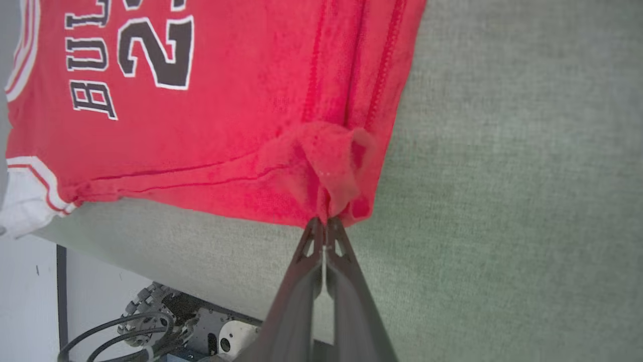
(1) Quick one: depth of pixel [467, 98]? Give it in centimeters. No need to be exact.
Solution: Approx. 11 centimeters.
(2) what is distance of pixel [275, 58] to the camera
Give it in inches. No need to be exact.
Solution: Approx. 5 inches.
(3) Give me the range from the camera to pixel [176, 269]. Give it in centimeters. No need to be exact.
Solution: Approx. 22 centimeters.
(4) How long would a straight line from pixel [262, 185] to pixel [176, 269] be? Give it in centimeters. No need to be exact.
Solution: Approx. 14 centimeters.
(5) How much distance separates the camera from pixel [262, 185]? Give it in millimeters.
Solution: Approx. 149 millimeters.
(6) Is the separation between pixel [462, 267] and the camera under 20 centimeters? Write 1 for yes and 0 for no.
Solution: 1
